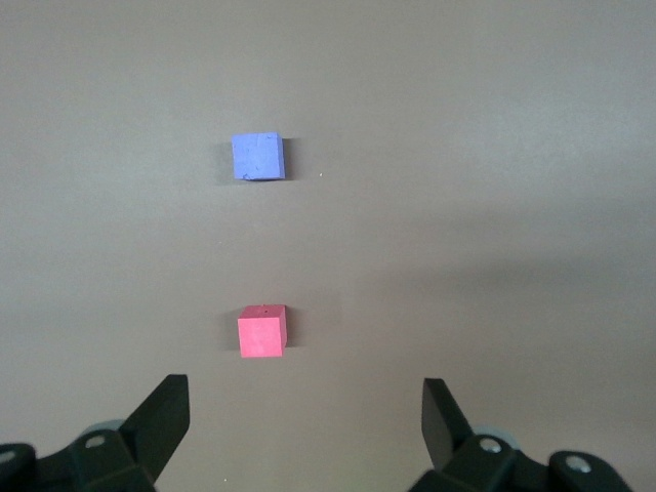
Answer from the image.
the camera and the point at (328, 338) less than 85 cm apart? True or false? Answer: true
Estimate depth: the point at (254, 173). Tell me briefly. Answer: I'd say 53.2 cm.
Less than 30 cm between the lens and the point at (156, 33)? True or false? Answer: false
